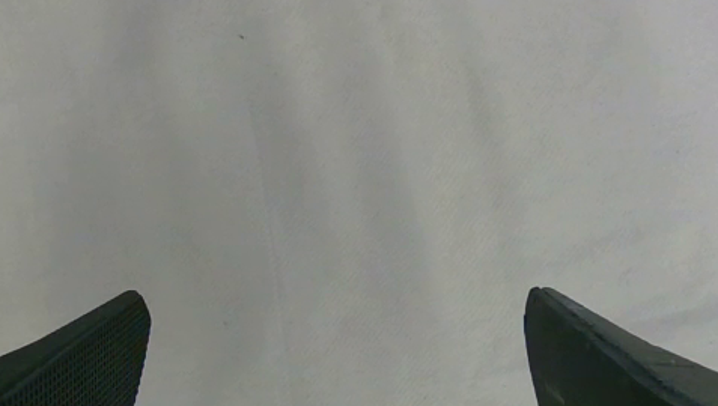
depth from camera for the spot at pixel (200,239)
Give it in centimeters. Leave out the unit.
26.8
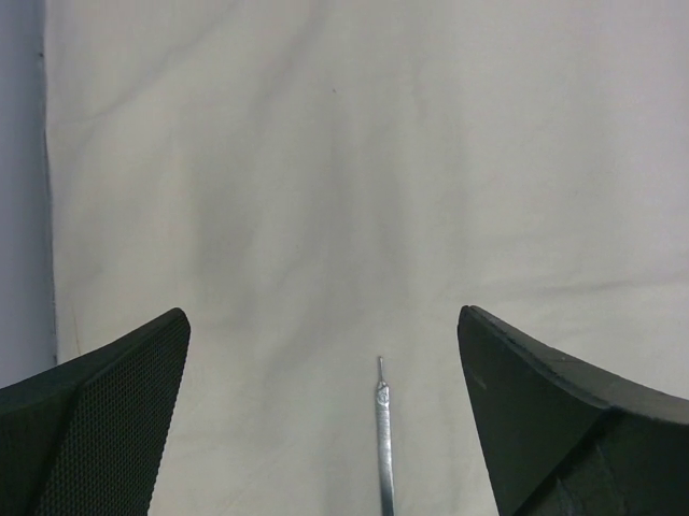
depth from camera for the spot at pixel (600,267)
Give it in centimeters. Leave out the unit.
33.8
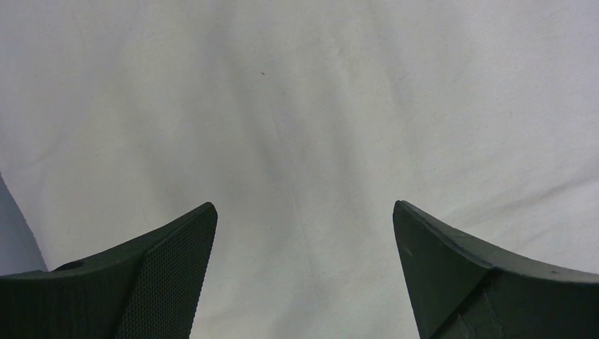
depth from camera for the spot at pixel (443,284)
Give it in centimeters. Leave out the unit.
9.4
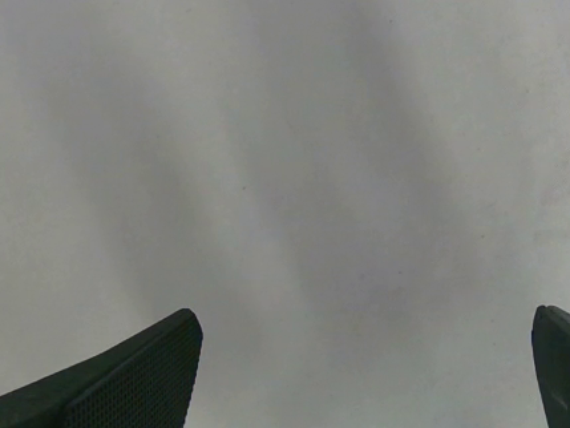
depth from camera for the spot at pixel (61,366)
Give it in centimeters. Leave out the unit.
24.8
